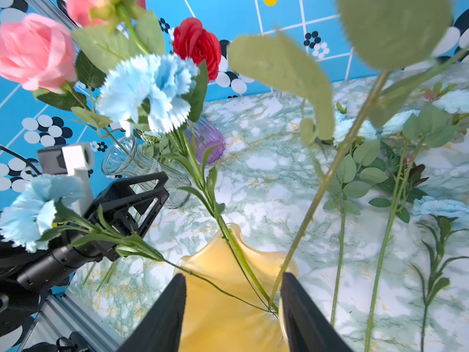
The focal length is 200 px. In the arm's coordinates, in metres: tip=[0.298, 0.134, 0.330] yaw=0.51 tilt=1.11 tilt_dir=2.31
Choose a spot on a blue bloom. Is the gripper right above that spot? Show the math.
Blue bloom: at (24, 220)
Where the gripper would land: (303, 307)
Offset right in the image ≈ -0.161 m
Offset up in the image ≈ 0.043 m
Image right, in the arm's axes = (cos(yaw), sin(yaw)) = (cos(0.51), sin(0.51)) = (0.873, 0.488)
Image up, in the arm's axes = (-sin(yaw), cos(yaw)) = (-0.488, 0.873)
Move = offset right · image right + offset up · image up = -0.161 · (0.873, 0.488) + 0.043 · (-0.488, 0.873) = (-0.162, -0.041) m
Goal = tip + move = (0.298, 0.134) + (-0.162, -0.041) = (0.136, 0.093) m
Length of the move = √((-0.162)² + (-0.041)²) = 0.167 m
Lined up (within 0.02 m)? 0.167 ≥ 0.02, so no
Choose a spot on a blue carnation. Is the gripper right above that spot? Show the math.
Blue carnation: at (139, 78)
Where the gripper would land: (303, 307)
Offset right in the image ≈ -0.034 m
Offset up in the image ≈ 0.098 m
Image right, in the arm's axes = (cos(yaw), sin(yaw)) = (cos(0.51), sin(0.51)) = (0.873, 0.488)
Image up, in the arm's axes = (-sin(yaw), cos(yaw)) = (-0.488, 0.873)
Move = offset right · image right + offset up · image up = -0.034 · (0.873, 0.488) + 0.098 · (-0.488, 0.873) = (-0.078, 0.069) m
Goal = tip + move = (0.298, 0.134) + (-0.078, 0.069) = (0.220, 0.203) m
Length of the move = √((-0.078)² + 0.069²) = 0.104 m
Lined up (within 0.02 m)? 0.104 ≥ 0.02, so no
